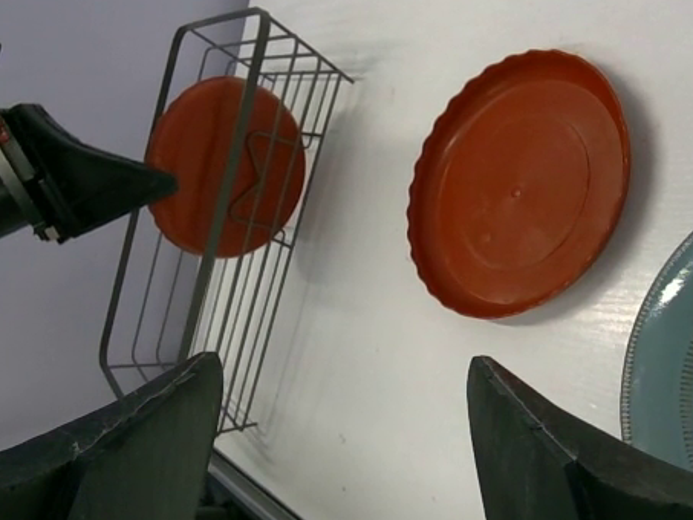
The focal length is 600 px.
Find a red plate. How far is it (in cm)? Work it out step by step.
Pixel: (523, 165)
Edge pixels: (457, 309), (581, 60)
Size in pixels = sqrt((581 - 457)**2 + (309 - 60)**2) = 278 px
True size ~ 16.9 cm
Depth = focal length * true size / size in pixels = 600 * 16.9 / 278 = 36.5 cm
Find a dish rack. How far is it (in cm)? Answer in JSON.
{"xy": [149, 318], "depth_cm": 82.8}
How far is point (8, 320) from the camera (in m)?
0.73
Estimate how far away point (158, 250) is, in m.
0.76
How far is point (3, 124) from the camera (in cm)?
40.5
